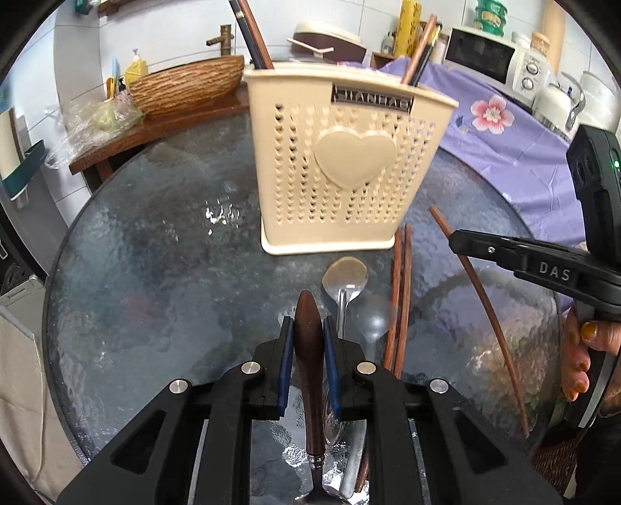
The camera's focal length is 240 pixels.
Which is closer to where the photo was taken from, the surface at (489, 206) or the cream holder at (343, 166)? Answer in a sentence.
I'd say the cream holder at (343, 166).
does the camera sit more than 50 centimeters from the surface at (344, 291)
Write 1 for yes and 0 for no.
0
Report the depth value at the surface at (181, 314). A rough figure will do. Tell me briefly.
Approximately 17 centimeters.
